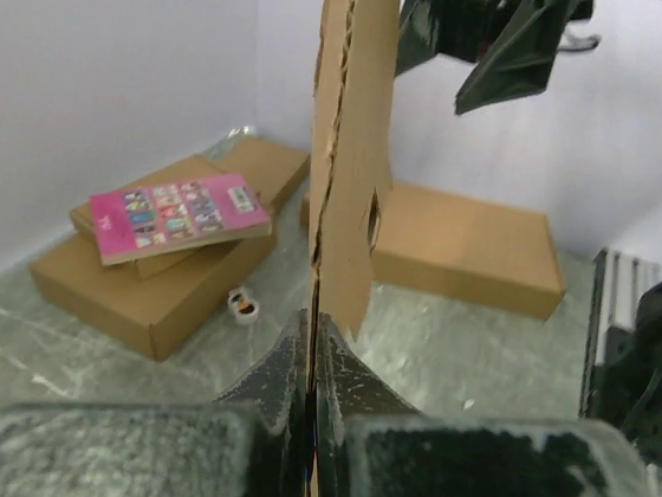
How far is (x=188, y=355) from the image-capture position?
53.1 cm

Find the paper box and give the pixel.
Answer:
[349, 155]

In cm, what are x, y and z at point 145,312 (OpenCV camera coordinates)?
(-20.1, 7.0, 49.4)

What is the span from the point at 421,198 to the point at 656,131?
0.343 m

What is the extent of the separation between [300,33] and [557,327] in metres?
0.647

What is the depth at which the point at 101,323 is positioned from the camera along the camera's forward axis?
0.528m

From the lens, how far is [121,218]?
54.5cm

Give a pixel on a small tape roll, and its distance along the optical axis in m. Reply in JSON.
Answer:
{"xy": [246, 307], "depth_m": 0.579}

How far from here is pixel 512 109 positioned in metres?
0.746

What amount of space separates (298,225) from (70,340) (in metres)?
0.362

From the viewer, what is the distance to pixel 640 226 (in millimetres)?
755

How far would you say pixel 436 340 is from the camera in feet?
1.957

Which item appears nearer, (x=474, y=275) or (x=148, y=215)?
(x=148, y=215)

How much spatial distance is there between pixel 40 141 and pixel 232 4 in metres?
0.401

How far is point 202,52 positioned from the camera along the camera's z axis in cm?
77.8

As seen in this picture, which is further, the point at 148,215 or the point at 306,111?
the point at 306,111

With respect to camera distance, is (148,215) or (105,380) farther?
(148,215)

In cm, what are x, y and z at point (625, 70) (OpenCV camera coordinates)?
(40.8, -24.6, 65.5)

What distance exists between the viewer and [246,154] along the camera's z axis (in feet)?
2.711
